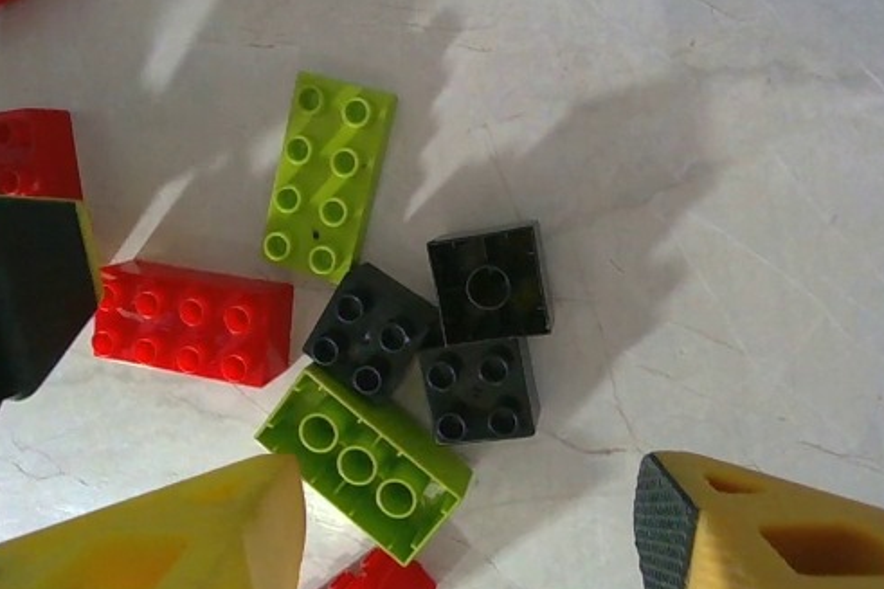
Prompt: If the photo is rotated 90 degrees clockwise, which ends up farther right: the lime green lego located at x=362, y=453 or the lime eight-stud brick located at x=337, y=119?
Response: the lime eight-stud brick

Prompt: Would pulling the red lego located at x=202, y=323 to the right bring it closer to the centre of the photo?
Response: yes

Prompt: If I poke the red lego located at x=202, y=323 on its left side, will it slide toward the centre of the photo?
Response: yes

